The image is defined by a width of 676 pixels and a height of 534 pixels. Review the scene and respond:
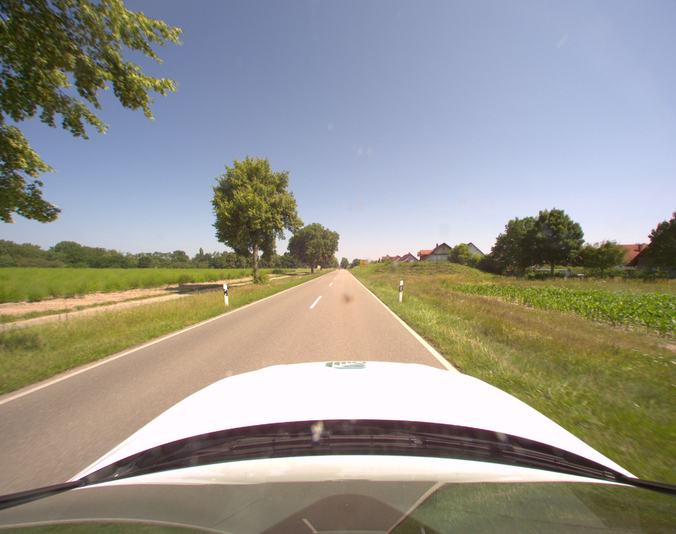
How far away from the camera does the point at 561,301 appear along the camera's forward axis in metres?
11.8

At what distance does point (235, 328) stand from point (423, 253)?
237 feet

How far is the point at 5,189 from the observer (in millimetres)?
5482

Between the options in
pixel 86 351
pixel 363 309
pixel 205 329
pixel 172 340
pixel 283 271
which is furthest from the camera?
pixel 283 271

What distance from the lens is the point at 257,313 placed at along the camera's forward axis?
874 centimetres

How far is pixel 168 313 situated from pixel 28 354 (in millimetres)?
4570

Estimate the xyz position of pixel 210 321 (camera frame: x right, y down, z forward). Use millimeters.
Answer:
(-3992, 1658, 7632)

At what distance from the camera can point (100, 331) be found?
6.47m

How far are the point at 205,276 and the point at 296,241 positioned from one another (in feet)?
91.1

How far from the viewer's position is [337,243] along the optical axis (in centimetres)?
5818

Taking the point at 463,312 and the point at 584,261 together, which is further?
the point at 584,261

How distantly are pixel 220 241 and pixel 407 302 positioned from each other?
15084 millimetres

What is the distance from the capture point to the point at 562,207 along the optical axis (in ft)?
128

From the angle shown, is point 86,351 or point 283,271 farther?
point 283,271

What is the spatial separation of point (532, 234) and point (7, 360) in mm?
50497

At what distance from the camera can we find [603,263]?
35.3 meters

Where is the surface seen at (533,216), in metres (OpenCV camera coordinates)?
(33.11, -8.37, 43.89)

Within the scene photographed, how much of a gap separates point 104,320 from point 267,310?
458 centimetres

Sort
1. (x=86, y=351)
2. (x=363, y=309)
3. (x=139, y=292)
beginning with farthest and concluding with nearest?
(x=139, y=292)
(x=363, y=309)
(x=86, y=351)

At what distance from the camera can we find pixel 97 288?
17.2m

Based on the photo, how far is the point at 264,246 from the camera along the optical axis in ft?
76.6

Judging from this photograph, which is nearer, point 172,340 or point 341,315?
point 172,340

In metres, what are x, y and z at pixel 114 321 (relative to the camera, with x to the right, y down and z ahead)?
(-6.59, 1.59, 7.29)
